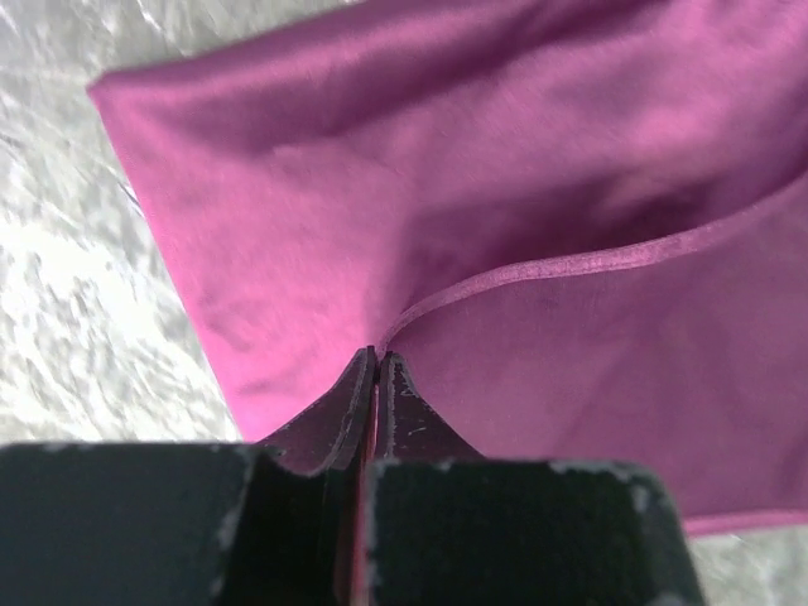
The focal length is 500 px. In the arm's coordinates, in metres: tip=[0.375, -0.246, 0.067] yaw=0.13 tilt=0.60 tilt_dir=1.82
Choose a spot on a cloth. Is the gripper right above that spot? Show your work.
Cloth: pixel (537, 198)
Going straight down, the gripper lands at: (396, 323)
Error right in the picture ≈ 0.050 m
Error up in the picture ≈ 0.046 m
Picture right, in the arm's axes = (cos(yaw), sin(yaw)) = (cos(0.13), sin(0.13)) = (0.992, 0.130)
Picture up, in the arm's axes = (-sin(yaw), cos(yaw)) = (-0.130, 0.992)
Move = error right · picture right + error up · picture up = 0.050 · (0.992, 0.130) + 0.046 · (-0.130, 0.992) = (0.044, 0.052) m
New position = tip + move = (0.375, -0.246) + (0.044, 0.052) = (0.419, -0.194) m
Distance to move = √(0.044² + 0.052²) = 0.068 m
Lined up (within 0.02 m)? 0.068 ≥ 0.02, so no
